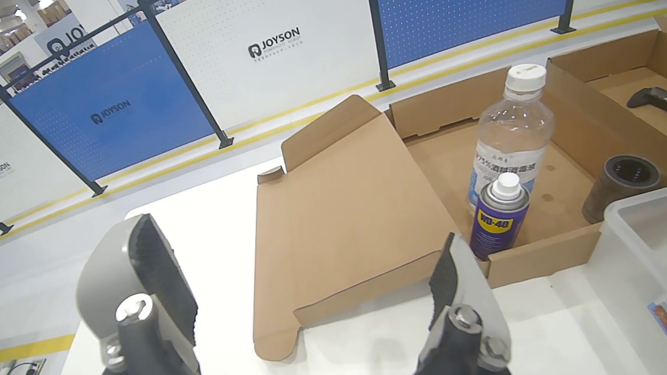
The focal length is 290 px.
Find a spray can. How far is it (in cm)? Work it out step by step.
Location: (503, 200)
Edges: (476, 208), (521, 224)
Size in the image = sqrt((521 - 476)**2 + (224 - 208)**2) = 48 px
True size ~ 4.3 cm
Distance = focal length * true size / size in the image = 290 * 4.3 / 48 = 26.0 cm
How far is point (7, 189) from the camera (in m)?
2.810
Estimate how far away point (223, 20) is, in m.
1.957
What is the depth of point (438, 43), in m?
2.181
